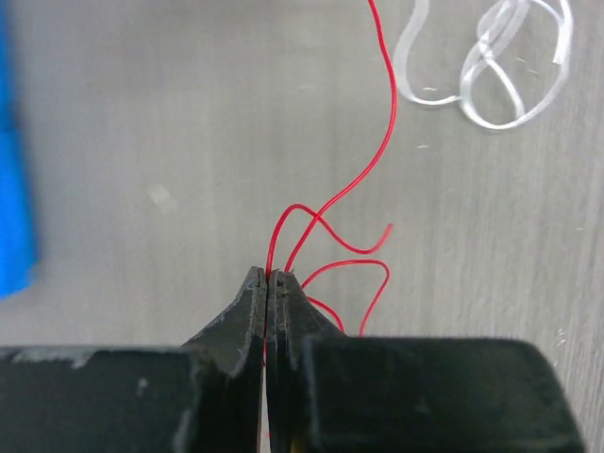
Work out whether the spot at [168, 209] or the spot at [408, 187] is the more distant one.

The spot at [168, 209]

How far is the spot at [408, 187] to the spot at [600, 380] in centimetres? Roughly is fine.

Roughly 17cm

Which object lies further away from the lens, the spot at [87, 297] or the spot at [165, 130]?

The spot at [87, 297]

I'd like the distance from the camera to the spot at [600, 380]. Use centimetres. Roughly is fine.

Roughly 27cm

